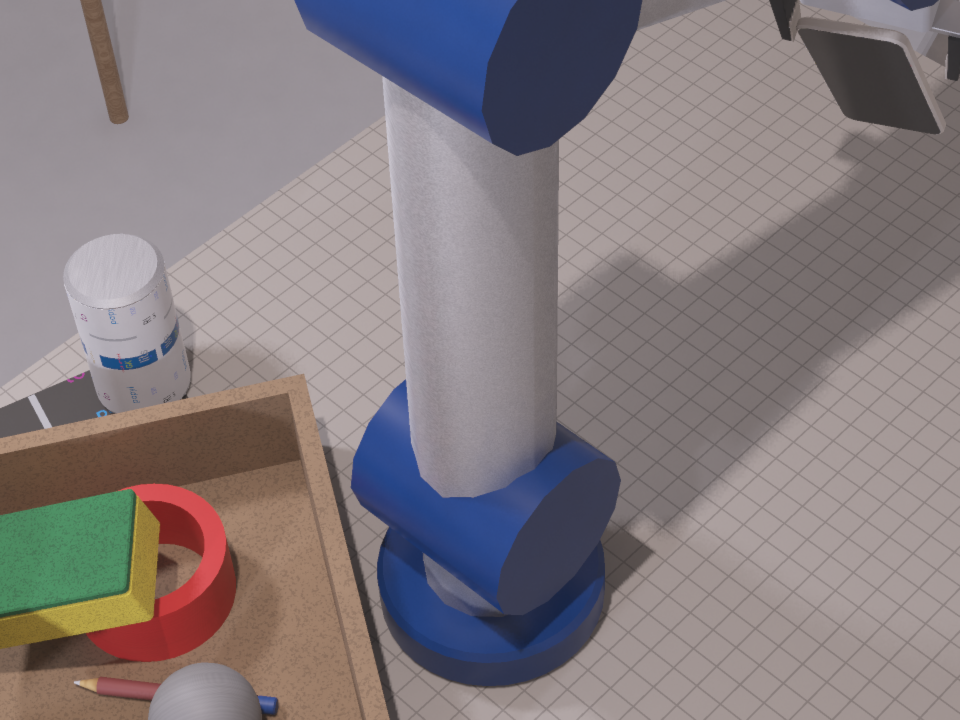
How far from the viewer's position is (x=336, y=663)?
123.8 centimetres

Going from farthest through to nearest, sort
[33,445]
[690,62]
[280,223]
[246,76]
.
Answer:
[246,76] → [690,62] → [280,223] → [33,445]

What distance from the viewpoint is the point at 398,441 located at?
3.775 feet

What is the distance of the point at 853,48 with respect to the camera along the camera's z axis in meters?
1.278

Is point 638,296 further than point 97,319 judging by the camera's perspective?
Yes

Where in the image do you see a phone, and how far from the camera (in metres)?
[872, 74], 1.310 metres

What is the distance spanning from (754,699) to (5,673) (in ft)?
1.520

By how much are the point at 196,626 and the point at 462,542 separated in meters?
0.205

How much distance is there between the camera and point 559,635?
1209 millimetres

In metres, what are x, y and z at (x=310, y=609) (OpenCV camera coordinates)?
(-0.107, 0.158, 1.264)

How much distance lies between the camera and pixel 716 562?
1278mm

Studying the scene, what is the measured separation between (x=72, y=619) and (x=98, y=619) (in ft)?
0.050

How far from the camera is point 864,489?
131.0 cm

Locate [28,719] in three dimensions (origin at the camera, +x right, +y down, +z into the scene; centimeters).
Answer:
(-27.6, 22.0, 122.1)

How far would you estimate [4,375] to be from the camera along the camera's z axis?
2.588 m

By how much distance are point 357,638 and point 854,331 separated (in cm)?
44.6

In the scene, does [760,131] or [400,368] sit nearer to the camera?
[400,368]

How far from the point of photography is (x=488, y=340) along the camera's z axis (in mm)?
1024
